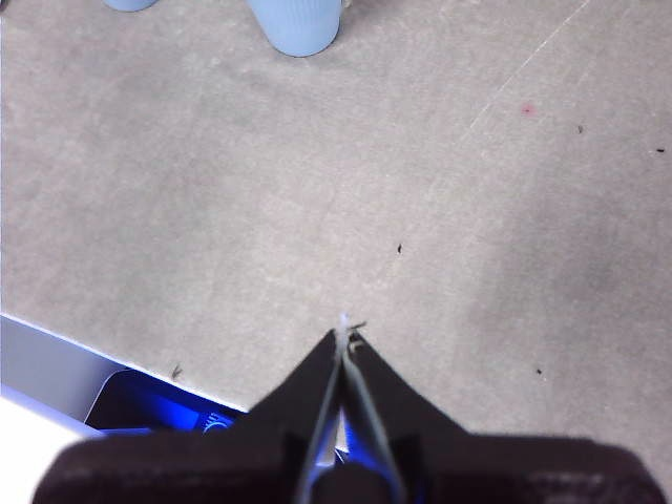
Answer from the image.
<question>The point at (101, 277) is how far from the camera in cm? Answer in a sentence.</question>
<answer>From where the picture was taken, the point at (101, 277) is about 31.9cm away.</answer>
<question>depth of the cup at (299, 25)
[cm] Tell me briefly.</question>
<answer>From the lens, the cup at (299, 25) is about 30.6cm away.</answer>
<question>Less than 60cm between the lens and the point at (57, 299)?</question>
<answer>Yep.</answer>
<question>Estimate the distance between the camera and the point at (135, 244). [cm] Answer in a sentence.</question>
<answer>The distance from the camera to the point at (135, 244) is 32.4cm.</answer>
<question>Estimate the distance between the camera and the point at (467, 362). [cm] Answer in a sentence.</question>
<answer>From the viewpoint of this photo, the point at (467, 362) is 29.5cm away.</answer>
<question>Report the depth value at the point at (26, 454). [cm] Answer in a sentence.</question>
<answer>The distance from the camera to the point at (26, 454) is 29.8cm.</answer>
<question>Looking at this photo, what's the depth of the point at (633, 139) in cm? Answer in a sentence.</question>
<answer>From where the picture was taken, the point at (633, 139) is about 32.0cm away.</answer>
